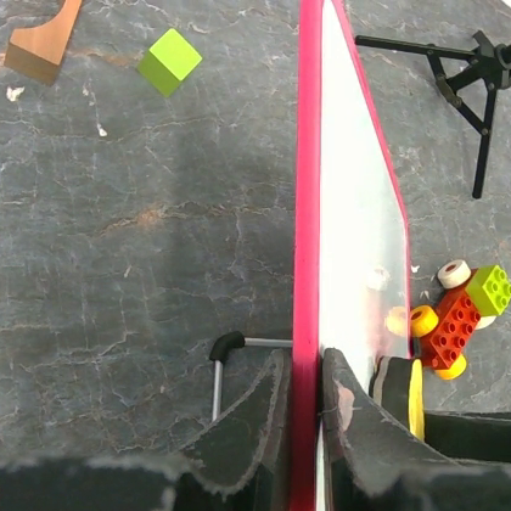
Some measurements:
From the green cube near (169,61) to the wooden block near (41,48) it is 7.1 cm.
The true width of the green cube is 3.5 cm.
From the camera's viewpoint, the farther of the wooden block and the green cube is the green cube.
